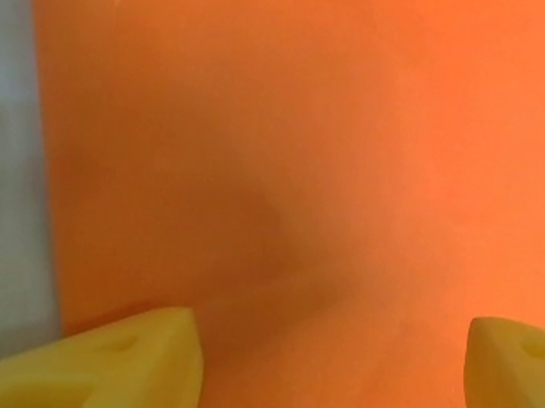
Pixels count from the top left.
The depth of the thin bright orange paper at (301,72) is 4 inches.
